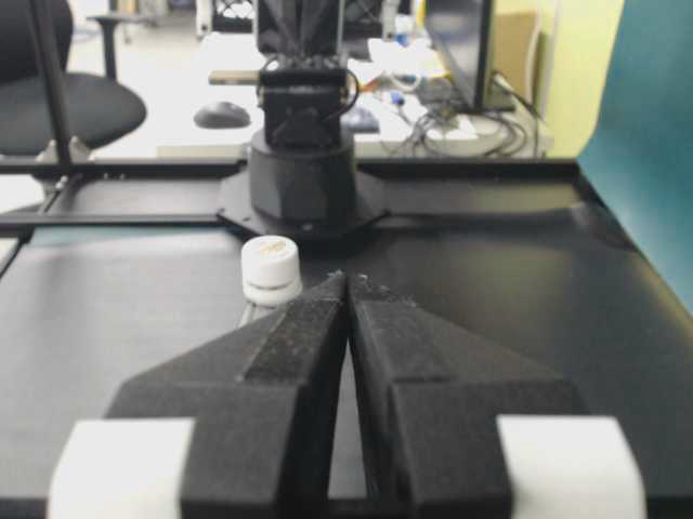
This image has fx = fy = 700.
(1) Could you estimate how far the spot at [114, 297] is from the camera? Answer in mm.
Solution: 658 mm
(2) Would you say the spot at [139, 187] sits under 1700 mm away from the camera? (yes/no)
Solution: yes
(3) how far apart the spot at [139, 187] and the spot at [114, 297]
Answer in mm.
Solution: 245 mm
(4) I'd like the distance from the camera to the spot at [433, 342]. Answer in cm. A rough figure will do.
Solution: 11 cm
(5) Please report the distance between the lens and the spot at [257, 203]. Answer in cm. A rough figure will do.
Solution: 76 cm
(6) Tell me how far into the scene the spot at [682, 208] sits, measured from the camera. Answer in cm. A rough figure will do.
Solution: 68 cm
